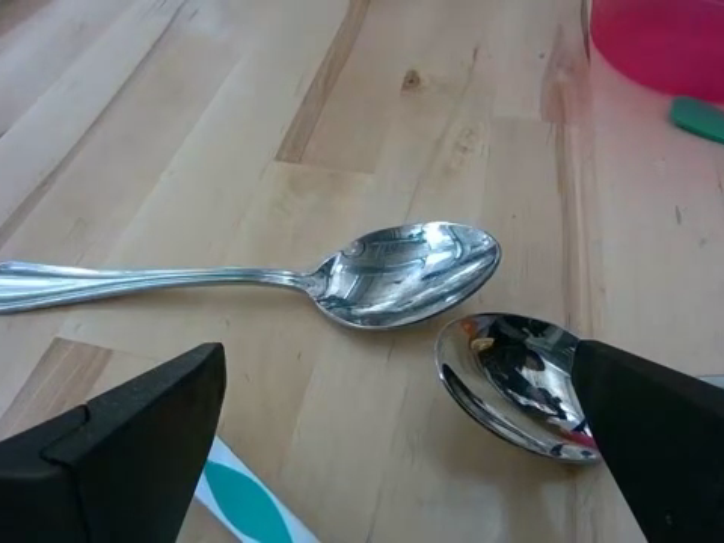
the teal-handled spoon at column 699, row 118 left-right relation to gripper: right
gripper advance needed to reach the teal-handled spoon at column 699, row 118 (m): 0.121
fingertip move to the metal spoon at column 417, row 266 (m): right by 0.009, up by 0.007 and forward by 0.047
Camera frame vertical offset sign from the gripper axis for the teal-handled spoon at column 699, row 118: up
